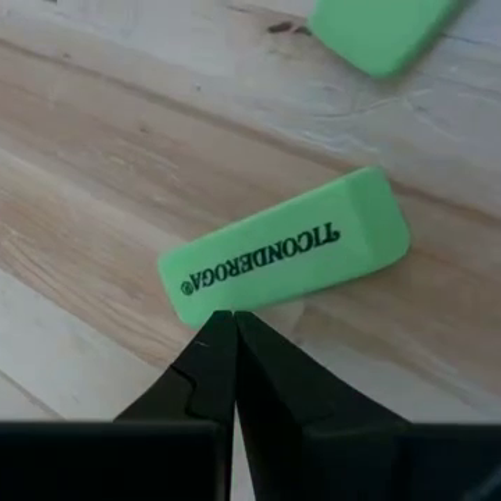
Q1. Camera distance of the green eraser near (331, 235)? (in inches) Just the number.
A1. 3.9

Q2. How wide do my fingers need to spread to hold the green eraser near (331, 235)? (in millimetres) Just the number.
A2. 20

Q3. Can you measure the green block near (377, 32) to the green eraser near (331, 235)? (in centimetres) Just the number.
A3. 4.1

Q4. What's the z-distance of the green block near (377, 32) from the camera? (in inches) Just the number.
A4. 3.4

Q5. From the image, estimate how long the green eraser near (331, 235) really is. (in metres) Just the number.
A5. 0.059

